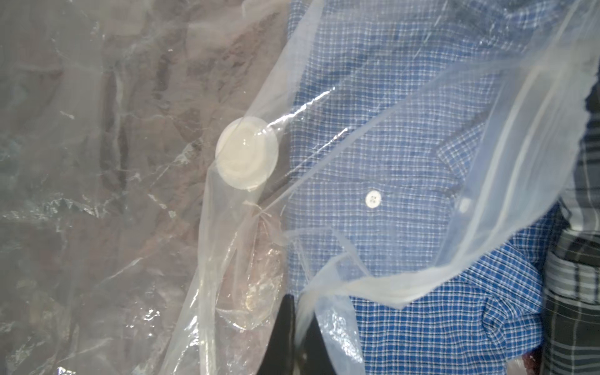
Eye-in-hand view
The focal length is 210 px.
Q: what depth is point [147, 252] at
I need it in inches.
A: About 6.7 inches
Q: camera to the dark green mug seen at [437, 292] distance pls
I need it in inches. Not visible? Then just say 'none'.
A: none
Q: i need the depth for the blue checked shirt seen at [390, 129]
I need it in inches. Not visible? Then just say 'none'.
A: About 6.3 inches
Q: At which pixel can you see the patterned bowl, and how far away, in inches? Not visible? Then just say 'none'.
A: none
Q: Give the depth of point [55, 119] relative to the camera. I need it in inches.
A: About 6.7 inches
